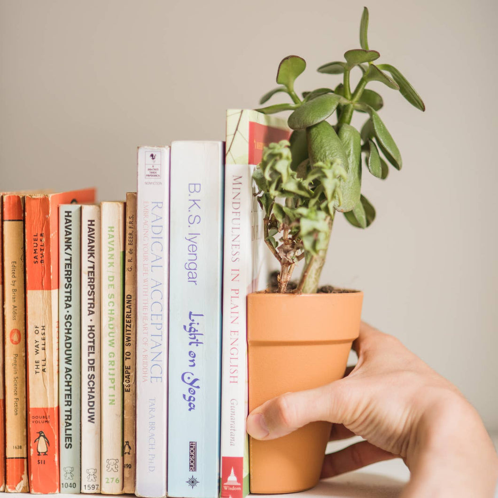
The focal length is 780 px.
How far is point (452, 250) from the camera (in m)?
0.62
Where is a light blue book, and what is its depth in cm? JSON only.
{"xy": [68, 346], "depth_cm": 48.0}
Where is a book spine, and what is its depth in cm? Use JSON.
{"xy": [130, 341], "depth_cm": 47.6}
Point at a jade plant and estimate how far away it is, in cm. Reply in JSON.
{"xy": [325, 158], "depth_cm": 45.9}
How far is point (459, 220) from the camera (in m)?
0.62
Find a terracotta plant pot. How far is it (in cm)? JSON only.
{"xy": [295, 366], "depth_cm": 47.1}
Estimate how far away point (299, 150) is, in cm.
53.1
